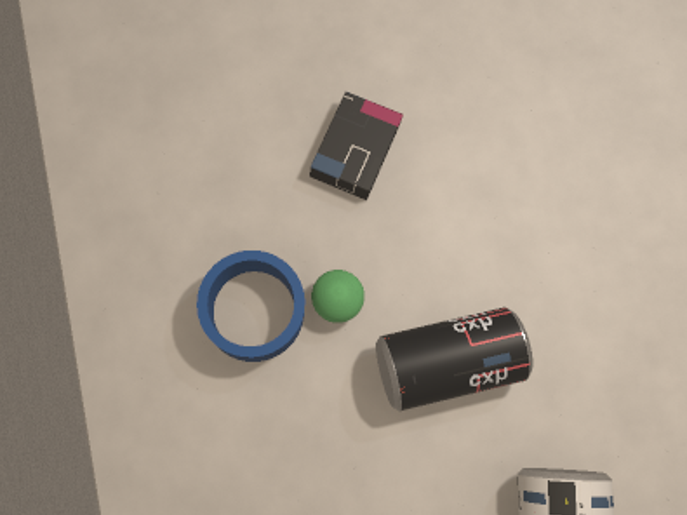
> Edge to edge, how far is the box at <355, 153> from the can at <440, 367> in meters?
0.13
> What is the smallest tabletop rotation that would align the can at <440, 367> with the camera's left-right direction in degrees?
14
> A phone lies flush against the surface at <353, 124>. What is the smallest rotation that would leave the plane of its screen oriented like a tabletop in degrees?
0
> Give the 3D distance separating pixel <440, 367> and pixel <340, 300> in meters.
0.10
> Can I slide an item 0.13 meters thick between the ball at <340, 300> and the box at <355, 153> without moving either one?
no
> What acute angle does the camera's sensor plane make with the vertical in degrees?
76
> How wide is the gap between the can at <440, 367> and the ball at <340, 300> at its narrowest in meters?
0.03
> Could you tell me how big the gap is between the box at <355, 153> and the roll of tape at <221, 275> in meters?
0.10
